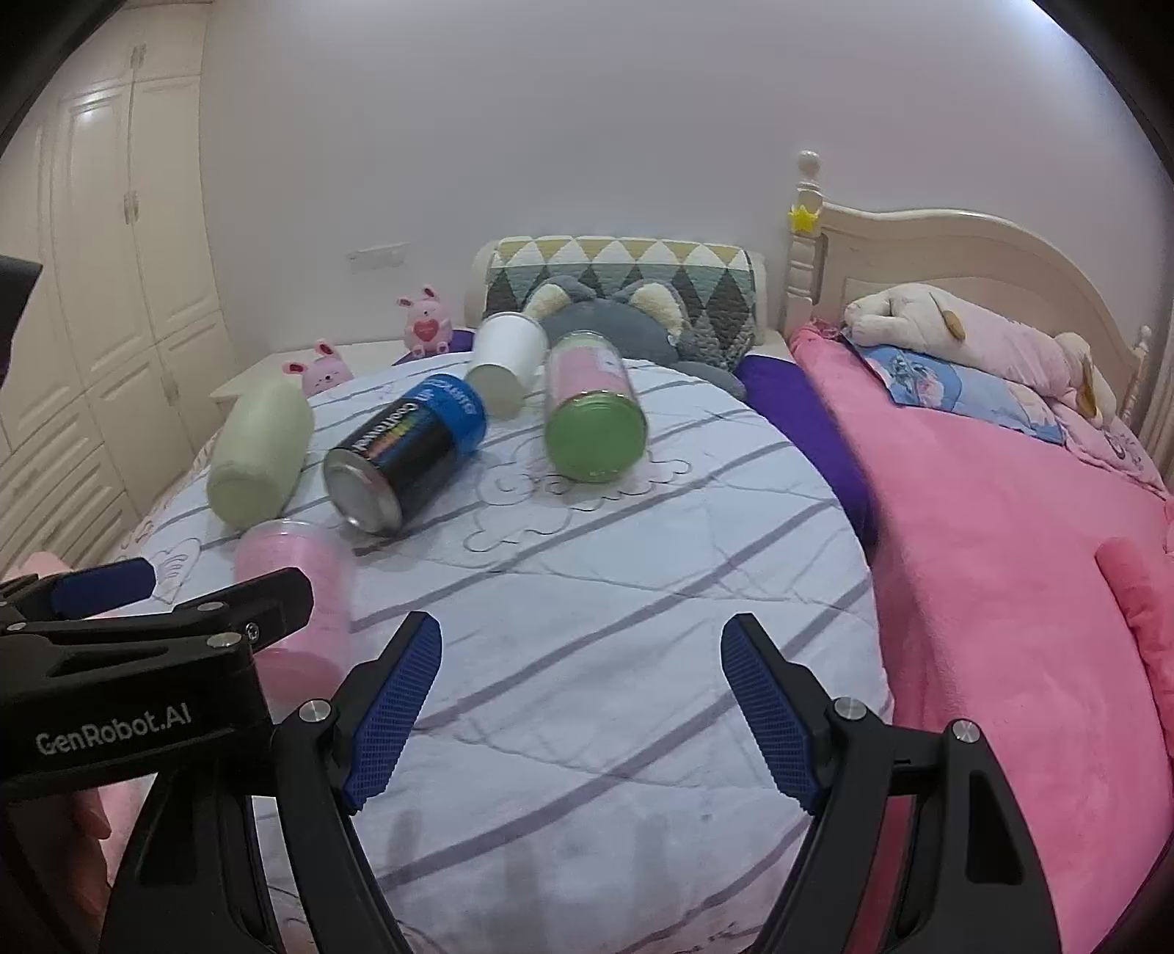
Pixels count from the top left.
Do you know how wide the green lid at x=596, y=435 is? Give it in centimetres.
6.2 centimetres

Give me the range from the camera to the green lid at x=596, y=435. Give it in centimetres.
27.4 centimetres from the camera.

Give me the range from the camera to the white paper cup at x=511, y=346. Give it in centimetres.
Roughly 36.9 centimetres from the viewpoint.

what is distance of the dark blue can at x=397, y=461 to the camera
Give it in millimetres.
That's 240 millimetres.

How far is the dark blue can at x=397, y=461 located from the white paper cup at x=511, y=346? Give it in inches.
Estimated: 6.9 inches.

